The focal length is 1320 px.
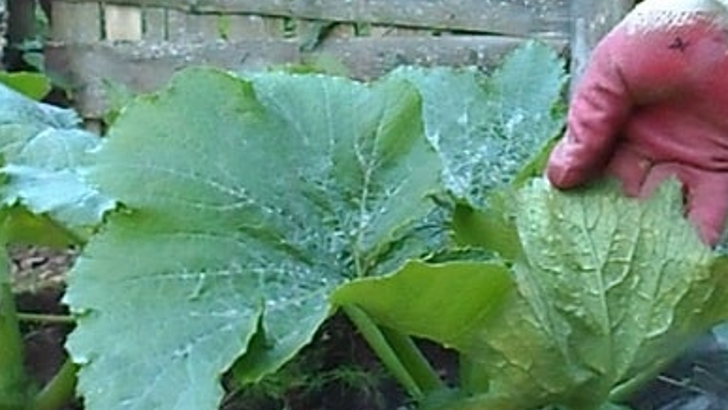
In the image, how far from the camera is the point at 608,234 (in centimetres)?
98

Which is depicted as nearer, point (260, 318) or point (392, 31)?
point (260, 318)

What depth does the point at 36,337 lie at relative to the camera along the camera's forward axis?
1550mm

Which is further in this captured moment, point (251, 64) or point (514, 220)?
point (251, 64)

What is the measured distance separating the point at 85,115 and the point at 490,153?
2.64m

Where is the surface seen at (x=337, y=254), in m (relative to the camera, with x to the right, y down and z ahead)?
(-0.02, 0.04, 1.09)

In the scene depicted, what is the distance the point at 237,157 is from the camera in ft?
3.59

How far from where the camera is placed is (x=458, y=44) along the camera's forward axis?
127 inches

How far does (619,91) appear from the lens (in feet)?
3.60

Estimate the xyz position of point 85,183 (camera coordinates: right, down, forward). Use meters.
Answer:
(-0.23, -0.02, 1.07)

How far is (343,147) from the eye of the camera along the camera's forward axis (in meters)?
1.12

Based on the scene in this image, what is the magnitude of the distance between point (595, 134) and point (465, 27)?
216cm

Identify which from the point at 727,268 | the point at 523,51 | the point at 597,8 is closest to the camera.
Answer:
the point at 727,268

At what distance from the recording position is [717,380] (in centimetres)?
137

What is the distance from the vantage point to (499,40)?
3.17 metres

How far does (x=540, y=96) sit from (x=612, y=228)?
1.32 ft

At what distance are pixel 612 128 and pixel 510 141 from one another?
0.24 m

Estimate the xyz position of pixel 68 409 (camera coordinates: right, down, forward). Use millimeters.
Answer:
(-308, 212, 1362)

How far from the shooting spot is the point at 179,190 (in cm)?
106

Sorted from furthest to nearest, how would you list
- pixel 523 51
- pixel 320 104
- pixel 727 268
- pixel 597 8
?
1. pixel 597 8
2. pixel 523 51
3. pixel 320 104
4. pixel 727 268

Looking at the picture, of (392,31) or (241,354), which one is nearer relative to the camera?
(241,354)

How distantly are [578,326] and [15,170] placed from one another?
518 millimetres

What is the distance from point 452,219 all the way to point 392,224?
0.09 m
